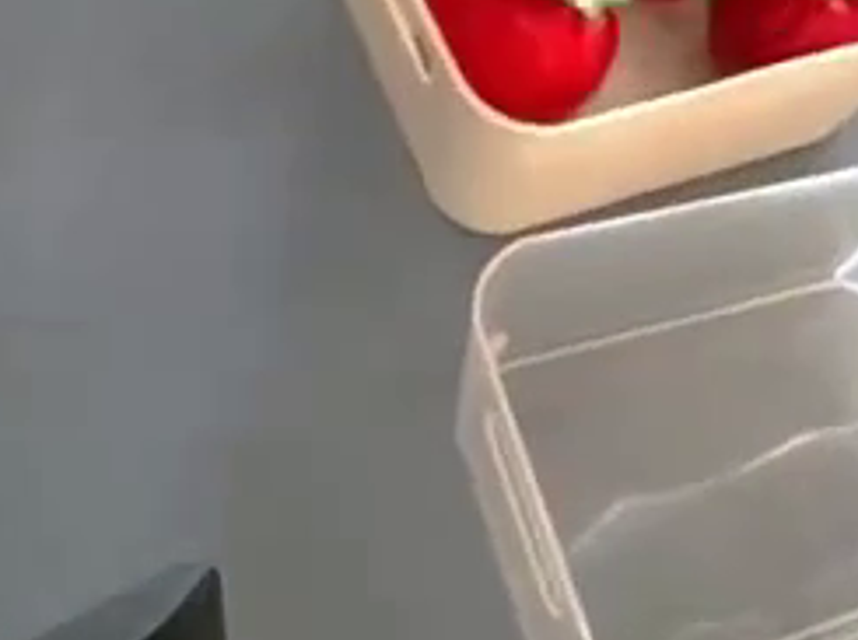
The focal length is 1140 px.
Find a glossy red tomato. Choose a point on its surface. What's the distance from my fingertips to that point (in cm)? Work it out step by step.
Where the fingertips would meet: at (641, 637), depth ≈ 10.9 cm
Glossy red tomato: at (523, 1), depth ≈ 36.0 cm
Forward = object depth - fingertip depth = 36.0 - 10.9 = 25.1 cm
Right of the fingertips ≈ -1.3 cm
Down from the fingertips ≈ -15.9 cm
Total distance = √(forward² + right² + down²) = √(25.1² + (-1.3)² + (-15.9)²) = 29.7 cm
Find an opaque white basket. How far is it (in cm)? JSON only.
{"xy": [681, 124], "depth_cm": 36.7}
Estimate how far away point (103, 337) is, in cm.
36.8
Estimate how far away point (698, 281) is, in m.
0.39
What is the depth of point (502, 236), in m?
0.41
